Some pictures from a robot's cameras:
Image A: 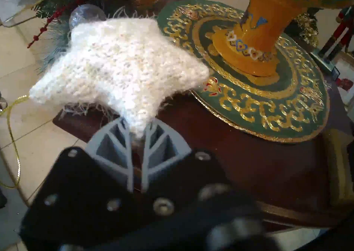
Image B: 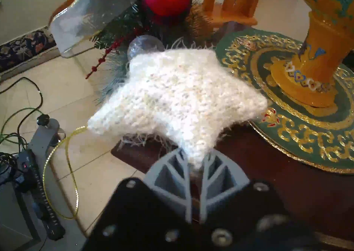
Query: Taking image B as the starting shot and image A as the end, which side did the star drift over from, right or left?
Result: right
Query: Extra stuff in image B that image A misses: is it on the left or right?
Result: left
